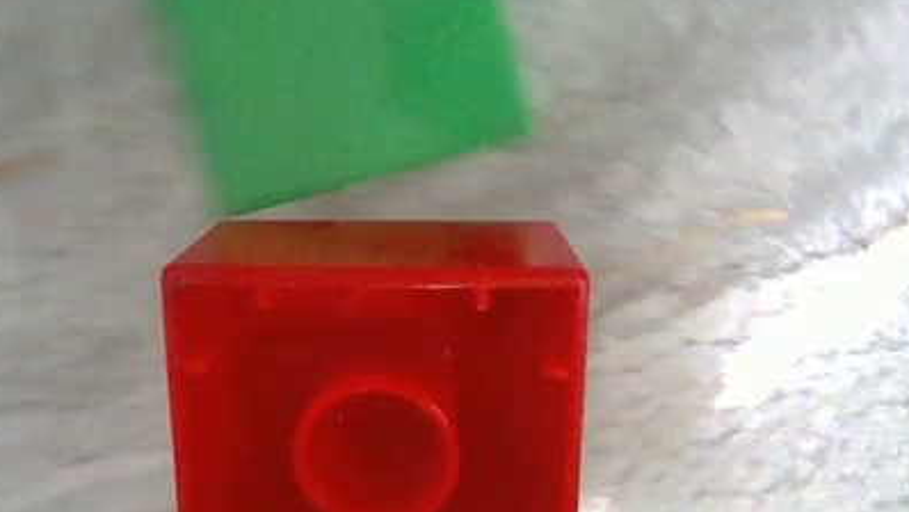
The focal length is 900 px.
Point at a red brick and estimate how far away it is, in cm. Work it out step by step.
Location: (377, 451)
Edge pixels: (179, 507), (576, 507)
Span in the image = 576 − 179 = 397 px
Physical span ≈ 3.1 cm
Distance from the camera = focal length × physical span ÷ span in the image = 900 × 3.1 ÷ 397 = 7.0 cm
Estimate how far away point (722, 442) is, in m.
0.11
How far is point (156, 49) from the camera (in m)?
0.12
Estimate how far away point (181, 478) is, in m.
0.07
